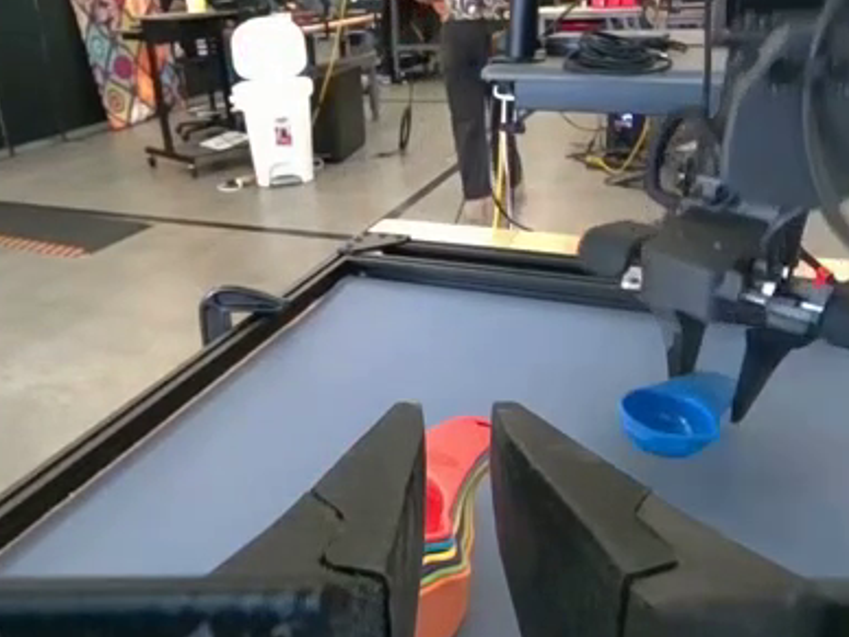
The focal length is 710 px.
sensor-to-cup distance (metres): 0.45
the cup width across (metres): 0.06
